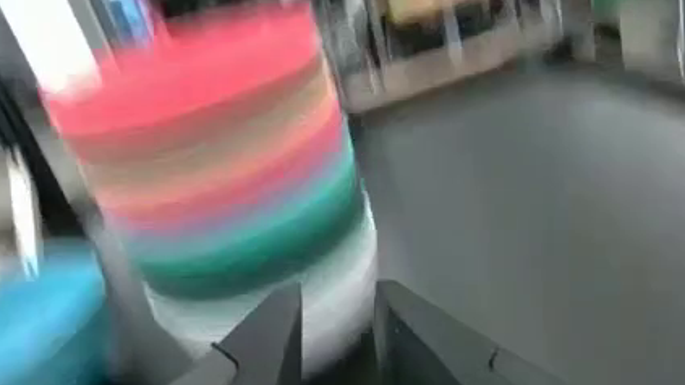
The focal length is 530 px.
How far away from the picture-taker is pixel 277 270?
269mm

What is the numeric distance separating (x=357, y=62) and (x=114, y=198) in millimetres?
2322

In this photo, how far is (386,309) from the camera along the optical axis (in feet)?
0.308

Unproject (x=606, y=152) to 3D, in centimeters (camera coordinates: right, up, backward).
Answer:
(23.4, 3.5, -49.3)

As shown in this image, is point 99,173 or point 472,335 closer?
point 472,335

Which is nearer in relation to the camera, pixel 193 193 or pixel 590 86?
pixel 193 193

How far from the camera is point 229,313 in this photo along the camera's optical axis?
0.270m

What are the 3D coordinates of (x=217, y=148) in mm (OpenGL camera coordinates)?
(-59, 21, -241)

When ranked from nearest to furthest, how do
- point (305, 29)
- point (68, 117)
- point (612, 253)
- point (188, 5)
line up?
1. point (68, 117)
2. point (305, 29)
3. point (612, 253)
4. point (188, 5)

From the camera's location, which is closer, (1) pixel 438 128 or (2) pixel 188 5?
(2) pixel 188 5

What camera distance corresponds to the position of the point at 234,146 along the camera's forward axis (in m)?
0.244

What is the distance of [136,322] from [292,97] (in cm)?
29.5

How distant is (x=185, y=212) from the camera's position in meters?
0.246

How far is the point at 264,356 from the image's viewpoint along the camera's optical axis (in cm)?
6.9

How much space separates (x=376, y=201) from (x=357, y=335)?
0.701ft

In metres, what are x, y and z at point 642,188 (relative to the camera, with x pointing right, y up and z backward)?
(0.229, 0.003, -0.427)

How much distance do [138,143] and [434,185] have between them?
0.353m

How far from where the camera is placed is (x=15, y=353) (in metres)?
0.393

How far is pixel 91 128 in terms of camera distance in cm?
23.4

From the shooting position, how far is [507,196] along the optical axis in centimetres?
47.3

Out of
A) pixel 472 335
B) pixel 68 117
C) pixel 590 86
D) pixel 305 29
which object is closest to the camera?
pixel 472 335

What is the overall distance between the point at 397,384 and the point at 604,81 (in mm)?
654

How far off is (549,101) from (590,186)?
0.222 metres
